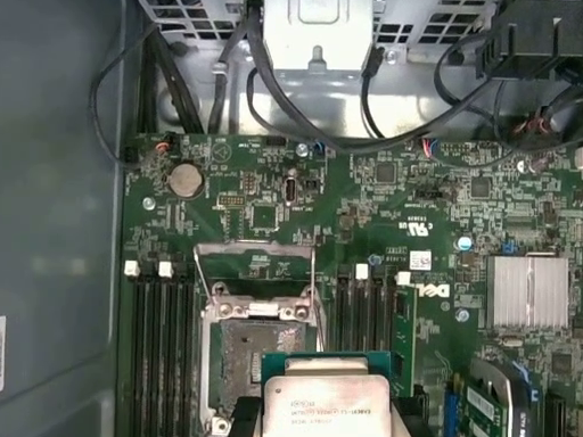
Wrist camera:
Q: Check whether the distance from the camera to the surface at (533, 249) is below 12 centimetres. Return JSON.
A: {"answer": false}
Q: What's nearer the camera in this picture, the surface at (448, 2) or the surface at (35, 421)? Return JSON.
A: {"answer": "surface at (35, 421)"}
Q: Report the depth value at the surface at (491, 121). Answer in centimeters. Return JSON.
A: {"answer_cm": 27}
Q: Can you tell how far the surface at (549, 270) is from the camera in centimeters? Return JSON.
A: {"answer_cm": 26}
